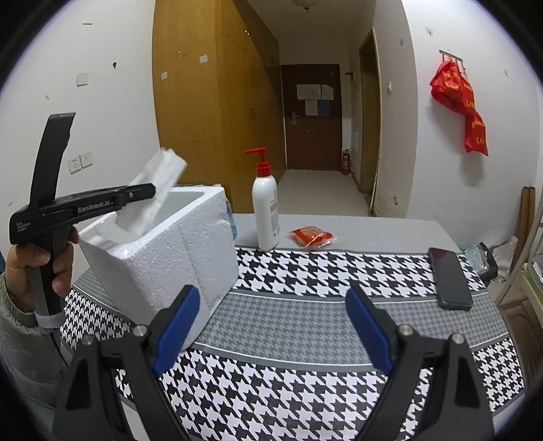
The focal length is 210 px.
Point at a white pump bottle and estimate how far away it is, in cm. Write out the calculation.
Location: (266, 210)
Opposite edges: (252, 200), (277, 197)
Span in pixels = √((277 - 252)² + (200 - 197)²) = 25 px
True span ≈ 4.8 cm
Depth = focal length · true span / span in pixels = 210 · 4.8 / 25 = 40.3 cm
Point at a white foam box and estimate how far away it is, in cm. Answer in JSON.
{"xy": [190, 244], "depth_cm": 22.6}
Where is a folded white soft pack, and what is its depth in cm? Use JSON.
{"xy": [160, 180], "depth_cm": 21.8}
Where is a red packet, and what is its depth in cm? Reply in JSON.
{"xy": [311, 236], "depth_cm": 41.3}
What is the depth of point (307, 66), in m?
2.778
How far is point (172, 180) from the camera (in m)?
0.229
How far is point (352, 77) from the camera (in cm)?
250.4
